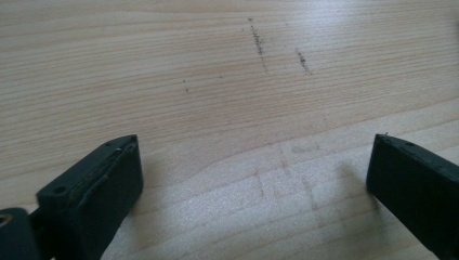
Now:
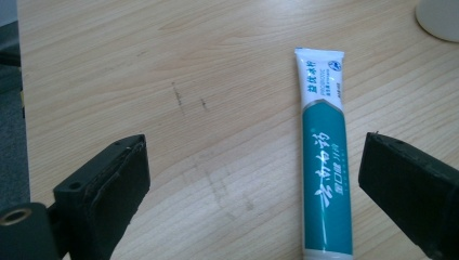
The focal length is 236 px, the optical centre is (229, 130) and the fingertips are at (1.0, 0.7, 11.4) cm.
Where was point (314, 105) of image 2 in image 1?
out of view
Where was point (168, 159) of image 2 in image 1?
[231, 141]
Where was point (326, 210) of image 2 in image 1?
out of view
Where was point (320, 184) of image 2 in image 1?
out of view
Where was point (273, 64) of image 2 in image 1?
[422, 25]
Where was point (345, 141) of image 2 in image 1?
out of view
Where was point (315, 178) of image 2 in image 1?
out of view
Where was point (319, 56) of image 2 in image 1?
out of view
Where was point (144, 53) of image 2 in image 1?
out of view
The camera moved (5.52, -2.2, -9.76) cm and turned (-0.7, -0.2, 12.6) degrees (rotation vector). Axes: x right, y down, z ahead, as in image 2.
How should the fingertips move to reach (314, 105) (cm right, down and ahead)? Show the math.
Match in image 1: out of view, so can't triangulate
Depth ≈ 18.9 cm
Right of the camera = (x - centre x) · depth / focal length = (314 - 229) · 18.9 / 236 = 6.8 cm
Down from the camera = (y - centre y) · depth / focal length = (105 - 130) · 18.9 / 236 = -2.0 cm
From the fingertips = (right, down, depth) - fingertips = (6.8, -2.0, 18.9) - (1.0, 0.7, 11.4) = (5.8, -2.7, 7.5) cm
Would the fingertips close on that exact spot? no
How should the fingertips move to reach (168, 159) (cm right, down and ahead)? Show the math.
Match in image 1: (231, 141)
Lens distortion: small
With the camera's turn undone = (231, 141) rotated by (0.7, 0.2, -12.6) degrees = (234, 137)
Parallax in x = 234 - 168 = 66 px
Pixels from centre = 234 - 229 = 5 px
Depth = (focal length · move right - pixels from centre · move ahead) / parallax = (236 · 5.52 - 5 · (-9.76)) / 66 = (1302.72 - (-48.8)) / 66 = 1351.52 / 66 = 20.5 cm
Right of the camera = (x - centre x) · depth / focal length = (168 - 229) · 20.5 / 236 = -5.3 cm
Down from the camera = (y - centre y) · depth / focal length = (159 - 130) · 20.5 / 236 = 2.5 cm
From the fingertips = (right, down, depth) - fingertips = (-5.3, 2.5, 20.5) - (1.0, 0.7, 11.4) = (-6.3, 1.8, 9.1) cm
Would the fingertips close on that exact spot? no
